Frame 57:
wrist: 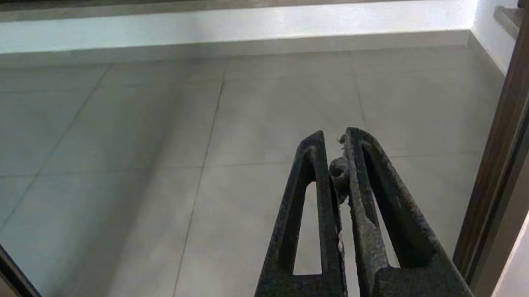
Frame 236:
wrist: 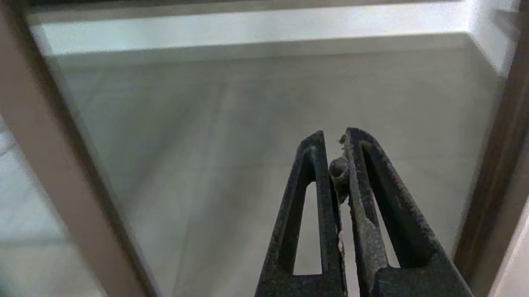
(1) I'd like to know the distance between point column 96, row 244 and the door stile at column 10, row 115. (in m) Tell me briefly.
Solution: roughly 0.26m
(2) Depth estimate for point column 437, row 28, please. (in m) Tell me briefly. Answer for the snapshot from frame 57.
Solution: Somewhere near 2.16m.
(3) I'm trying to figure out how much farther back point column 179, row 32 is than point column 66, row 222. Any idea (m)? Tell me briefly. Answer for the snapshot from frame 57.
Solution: 0.87m more distance.
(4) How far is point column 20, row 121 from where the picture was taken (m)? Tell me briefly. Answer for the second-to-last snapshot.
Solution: Somewhere near 1.87m.
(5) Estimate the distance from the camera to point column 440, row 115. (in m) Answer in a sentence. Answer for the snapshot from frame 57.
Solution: It's about 1.62m away.
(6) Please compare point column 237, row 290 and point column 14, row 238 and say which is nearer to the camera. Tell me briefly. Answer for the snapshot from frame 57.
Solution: Point column 237, row 290, it seems.
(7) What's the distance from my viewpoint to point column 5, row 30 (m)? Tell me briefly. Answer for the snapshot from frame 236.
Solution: Depth: 0.49m.
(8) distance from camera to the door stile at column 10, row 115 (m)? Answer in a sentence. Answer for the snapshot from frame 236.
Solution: It's 0.57m away.
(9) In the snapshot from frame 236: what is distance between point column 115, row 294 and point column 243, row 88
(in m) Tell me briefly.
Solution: ~1.22m
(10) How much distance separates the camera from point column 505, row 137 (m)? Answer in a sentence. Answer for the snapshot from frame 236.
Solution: It's roughly 0.45m from the lens.
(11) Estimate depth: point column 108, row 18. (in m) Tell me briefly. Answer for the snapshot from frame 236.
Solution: Maybe 2.26m.
